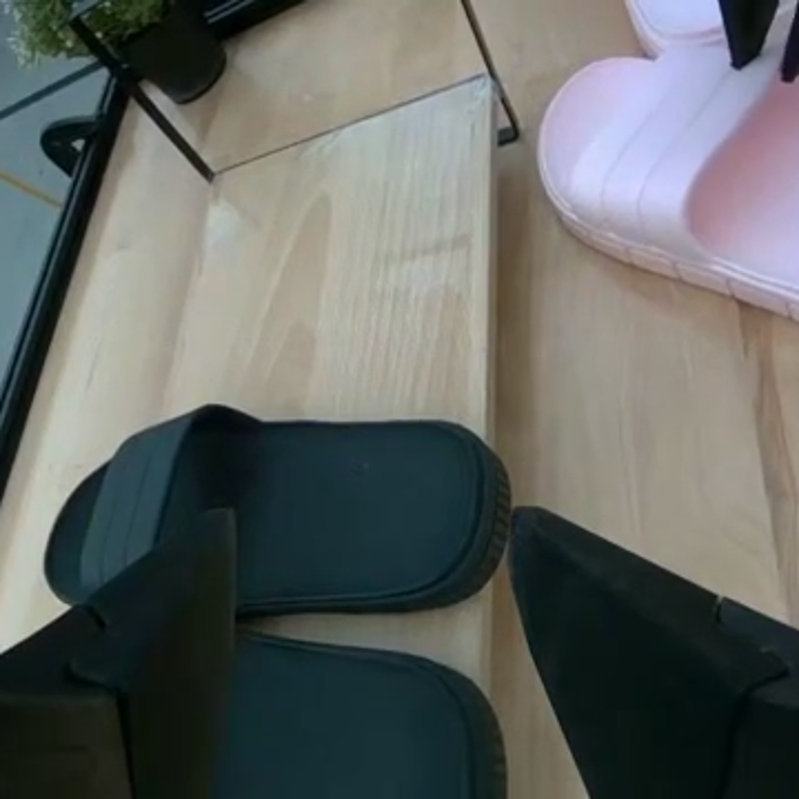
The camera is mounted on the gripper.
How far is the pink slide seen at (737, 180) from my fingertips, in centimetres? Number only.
28.1
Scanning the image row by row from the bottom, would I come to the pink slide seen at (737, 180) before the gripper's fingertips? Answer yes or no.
no
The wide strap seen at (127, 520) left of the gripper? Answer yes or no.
yes
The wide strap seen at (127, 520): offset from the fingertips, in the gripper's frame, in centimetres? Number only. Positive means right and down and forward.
(-8.7, 9.7, 17.8)
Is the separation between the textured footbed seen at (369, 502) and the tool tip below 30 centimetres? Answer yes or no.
yes
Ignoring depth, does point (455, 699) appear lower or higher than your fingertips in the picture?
lower
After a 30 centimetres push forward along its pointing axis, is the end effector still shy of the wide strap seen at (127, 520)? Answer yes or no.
no
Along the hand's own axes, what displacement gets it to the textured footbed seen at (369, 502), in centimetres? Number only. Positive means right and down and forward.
(1.6, 8.0, 16.3)
